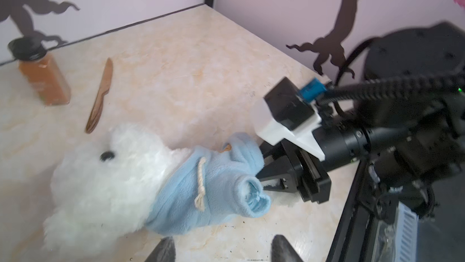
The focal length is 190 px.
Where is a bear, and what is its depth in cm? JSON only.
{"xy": [101, 184], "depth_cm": 17.3}
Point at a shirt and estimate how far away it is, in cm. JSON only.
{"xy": [211, 184], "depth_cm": 18.7}
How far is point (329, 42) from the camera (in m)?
0.615
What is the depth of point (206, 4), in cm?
78.7
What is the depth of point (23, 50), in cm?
28.8
